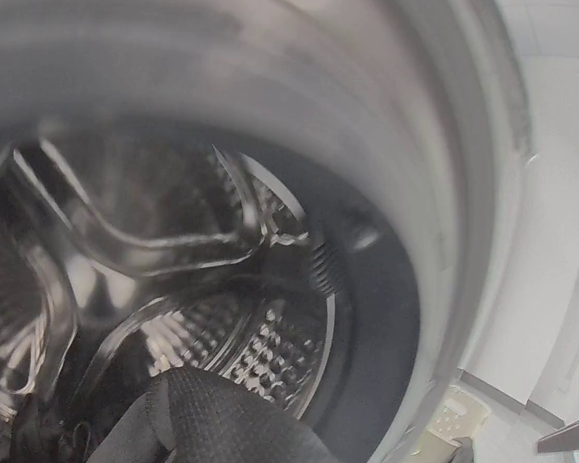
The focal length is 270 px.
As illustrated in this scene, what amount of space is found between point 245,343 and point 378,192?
397mm

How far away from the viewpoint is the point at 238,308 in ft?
1.39

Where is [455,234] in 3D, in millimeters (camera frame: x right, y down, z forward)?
(94, -2, 150)

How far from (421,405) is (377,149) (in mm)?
219

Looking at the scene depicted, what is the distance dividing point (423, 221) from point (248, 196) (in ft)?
1.05

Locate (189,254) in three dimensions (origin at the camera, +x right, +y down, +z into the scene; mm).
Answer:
(-131, 29, 344)

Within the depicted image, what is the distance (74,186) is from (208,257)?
19.9 cm

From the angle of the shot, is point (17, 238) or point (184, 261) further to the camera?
point (184, 261)

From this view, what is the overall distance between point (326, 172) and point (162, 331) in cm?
35.4

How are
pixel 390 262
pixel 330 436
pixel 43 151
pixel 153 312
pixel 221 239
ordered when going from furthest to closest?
pixel 221 239 → pixel 153 312 → pixel 43 151 → pixel 330 436 → pixel 390 262

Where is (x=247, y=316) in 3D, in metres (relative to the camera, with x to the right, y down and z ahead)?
(-0.067, 0.139, 0.431)

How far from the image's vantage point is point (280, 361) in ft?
1.21

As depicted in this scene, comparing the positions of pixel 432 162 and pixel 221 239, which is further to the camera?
pixel 221 239

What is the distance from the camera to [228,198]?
0.38 metres

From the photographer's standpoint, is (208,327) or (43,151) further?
(208,327)

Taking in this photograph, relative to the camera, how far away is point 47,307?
22.1 centimetres

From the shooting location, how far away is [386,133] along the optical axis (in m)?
0.08

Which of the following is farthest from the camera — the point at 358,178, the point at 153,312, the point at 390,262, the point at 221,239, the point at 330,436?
the point at 221,239

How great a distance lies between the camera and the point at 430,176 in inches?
4.50

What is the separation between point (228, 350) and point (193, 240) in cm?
19.7

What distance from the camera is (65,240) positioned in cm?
23.0

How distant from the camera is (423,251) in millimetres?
111

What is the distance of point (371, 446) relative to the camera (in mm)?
151
